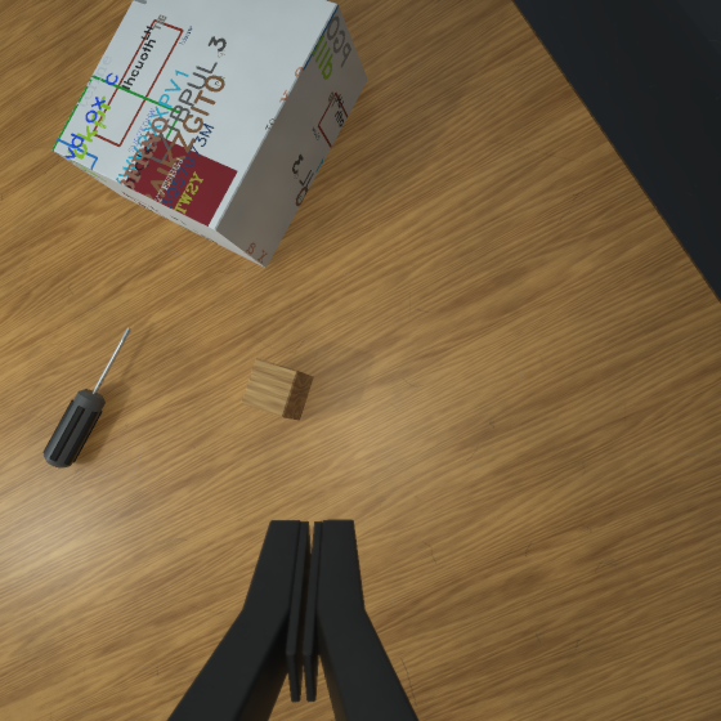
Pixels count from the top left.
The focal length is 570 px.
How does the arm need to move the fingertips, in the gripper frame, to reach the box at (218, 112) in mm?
Left by 76 millimetres / up by 56 millimetres / forward by 294 millimetres
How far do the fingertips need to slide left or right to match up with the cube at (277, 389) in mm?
Left by 41 millimetres
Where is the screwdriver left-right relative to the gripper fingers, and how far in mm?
Left by 189 millimetres
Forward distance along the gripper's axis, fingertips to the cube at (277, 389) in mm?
Approximately 220 millimetres
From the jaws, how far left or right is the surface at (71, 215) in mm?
Left by 221 millimetres
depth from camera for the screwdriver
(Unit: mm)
Approximately 405 millimetres
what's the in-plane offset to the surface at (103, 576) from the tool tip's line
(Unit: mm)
Left by 170 millimetres / down by 236 millimetres
